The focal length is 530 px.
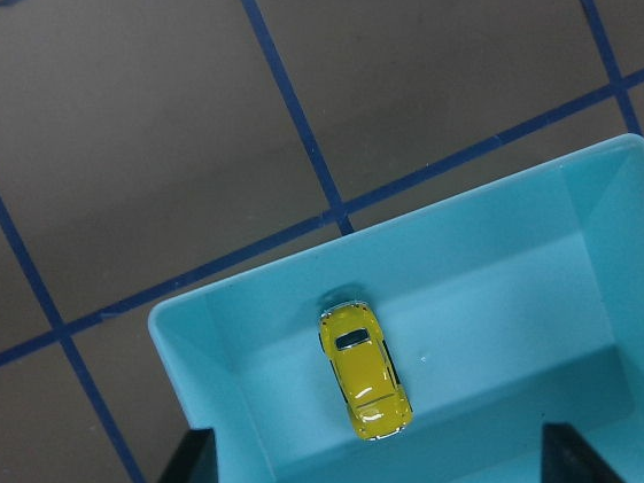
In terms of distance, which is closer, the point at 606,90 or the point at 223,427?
the point at 223,427

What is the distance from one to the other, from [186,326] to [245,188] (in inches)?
4.60

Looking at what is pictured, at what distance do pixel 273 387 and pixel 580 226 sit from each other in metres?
0.278

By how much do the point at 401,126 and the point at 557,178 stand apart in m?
0.131

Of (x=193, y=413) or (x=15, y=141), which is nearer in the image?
(x=193, y=413)

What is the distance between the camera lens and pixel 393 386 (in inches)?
15.76

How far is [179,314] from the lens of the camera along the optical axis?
14.28 inches

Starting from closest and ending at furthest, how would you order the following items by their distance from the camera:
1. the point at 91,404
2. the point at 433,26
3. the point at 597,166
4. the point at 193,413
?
the point at 193,413 → the point at 597,166 → the point at 433,26 → the point at 91,404

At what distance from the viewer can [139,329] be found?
0.432m

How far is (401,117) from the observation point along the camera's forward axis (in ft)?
1.356

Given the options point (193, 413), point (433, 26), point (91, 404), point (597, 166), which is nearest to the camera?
point (193, 413)

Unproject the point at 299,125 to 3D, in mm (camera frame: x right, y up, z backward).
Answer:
(-18, 90, -415)

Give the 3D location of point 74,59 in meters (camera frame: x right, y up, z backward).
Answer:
(-0.190, 0.140, -0.412)

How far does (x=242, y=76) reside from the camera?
41.2 centimetres

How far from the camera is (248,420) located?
0.431m

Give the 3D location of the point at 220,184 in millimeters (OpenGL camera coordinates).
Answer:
(-79, 45, -419)

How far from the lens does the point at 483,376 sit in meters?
0.429

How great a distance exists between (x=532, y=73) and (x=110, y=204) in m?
0.346

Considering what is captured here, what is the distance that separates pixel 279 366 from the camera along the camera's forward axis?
16.87 inches

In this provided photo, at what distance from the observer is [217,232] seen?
16.62 inches

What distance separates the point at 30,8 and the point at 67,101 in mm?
74

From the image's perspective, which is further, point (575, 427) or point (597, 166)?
point (575, 427)

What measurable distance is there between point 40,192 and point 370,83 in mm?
271
